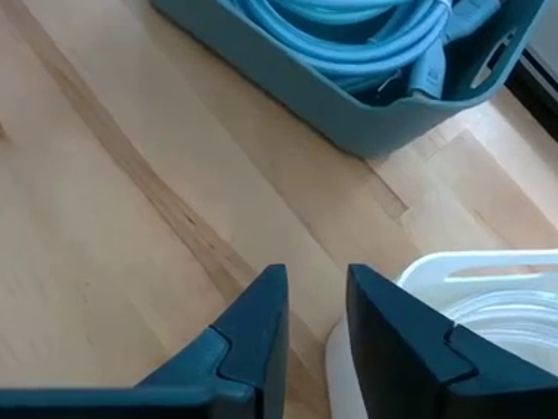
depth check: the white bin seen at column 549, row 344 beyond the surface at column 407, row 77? No.
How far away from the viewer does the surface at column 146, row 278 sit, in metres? About 0.215 metres.
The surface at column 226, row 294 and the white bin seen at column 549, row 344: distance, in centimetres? About 14.2 centimetres.
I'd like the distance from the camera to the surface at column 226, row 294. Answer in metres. About 0.222 metres.
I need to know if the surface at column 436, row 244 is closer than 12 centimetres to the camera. No.
